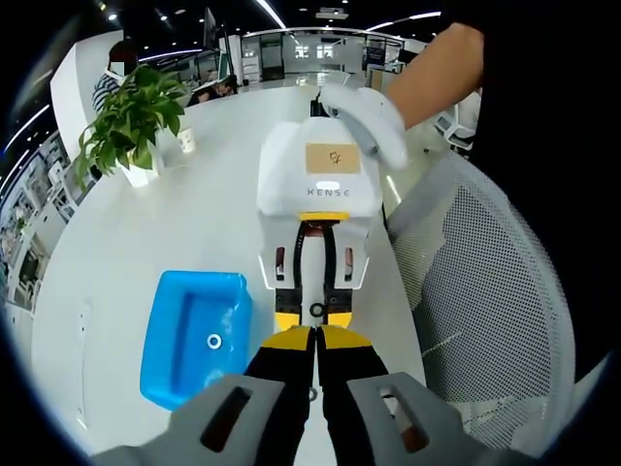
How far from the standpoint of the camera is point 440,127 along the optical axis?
1.640 metres

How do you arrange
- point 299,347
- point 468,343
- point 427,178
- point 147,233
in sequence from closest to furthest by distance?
point 299,347 → point 468,343 → point 427,178 → point 147,233

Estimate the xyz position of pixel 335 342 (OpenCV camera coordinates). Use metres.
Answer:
(0.010, 0.051, 0.085)

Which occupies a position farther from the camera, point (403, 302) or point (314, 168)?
point (403, 302)

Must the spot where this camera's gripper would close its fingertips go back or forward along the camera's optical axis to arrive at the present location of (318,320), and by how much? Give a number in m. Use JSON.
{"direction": "forward", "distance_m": 0.111}

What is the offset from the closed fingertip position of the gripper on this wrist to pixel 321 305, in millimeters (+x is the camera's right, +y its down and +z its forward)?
(5, 30, 124)

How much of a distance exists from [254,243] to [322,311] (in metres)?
0.146

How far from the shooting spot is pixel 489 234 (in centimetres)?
17.4

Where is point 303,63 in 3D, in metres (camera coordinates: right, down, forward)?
(-0.322, -4.874, 4.391)

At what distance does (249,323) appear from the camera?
21.9 cm

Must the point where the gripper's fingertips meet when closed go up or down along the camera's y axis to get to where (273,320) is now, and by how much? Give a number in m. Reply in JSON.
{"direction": "down", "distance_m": 0.047}

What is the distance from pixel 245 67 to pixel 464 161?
6.528 meters

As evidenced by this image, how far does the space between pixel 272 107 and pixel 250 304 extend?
0.911 meters

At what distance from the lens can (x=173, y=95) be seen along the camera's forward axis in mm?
334

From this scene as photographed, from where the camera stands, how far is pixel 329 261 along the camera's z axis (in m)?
0.162

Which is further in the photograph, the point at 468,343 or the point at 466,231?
the point at 466,231

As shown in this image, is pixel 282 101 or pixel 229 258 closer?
pixel 229 258

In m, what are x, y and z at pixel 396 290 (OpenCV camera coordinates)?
(0.108, 0.076, 0.248)

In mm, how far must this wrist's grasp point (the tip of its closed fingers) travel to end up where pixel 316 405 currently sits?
131

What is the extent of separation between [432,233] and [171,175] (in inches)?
24.75

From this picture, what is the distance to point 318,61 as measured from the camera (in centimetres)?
432.3

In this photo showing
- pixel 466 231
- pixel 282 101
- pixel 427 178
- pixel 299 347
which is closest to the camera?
pixel 299 347

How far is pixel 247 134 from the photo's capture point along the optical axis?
595 mm

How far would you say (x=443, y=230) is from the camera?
238mm

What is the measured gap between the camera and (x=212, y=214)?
348mm

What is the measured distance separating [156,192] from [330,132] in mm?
532

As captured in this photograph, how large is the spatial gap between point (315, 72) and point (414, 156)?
4.792 metres
